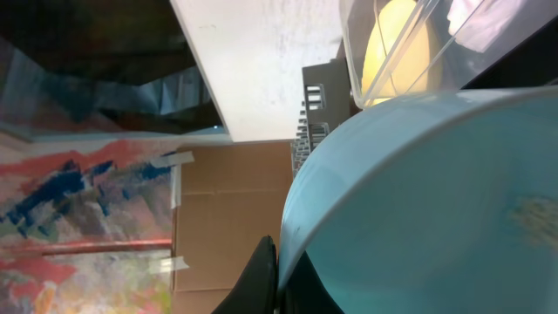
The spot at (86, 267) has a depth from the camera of 1133 millimeters.
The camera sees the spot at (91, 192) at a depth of 1212 millimeters.
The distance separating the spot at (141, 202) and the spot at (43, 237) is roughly 413 millimeters.
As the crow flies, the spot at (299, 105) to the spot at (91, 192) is 966 millimeters.
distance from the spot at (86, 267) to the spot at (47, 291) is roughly 163 millimeters
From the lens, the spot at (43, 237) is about 1155 millimeters away.
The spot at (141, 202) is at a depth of 1203 millimeters.
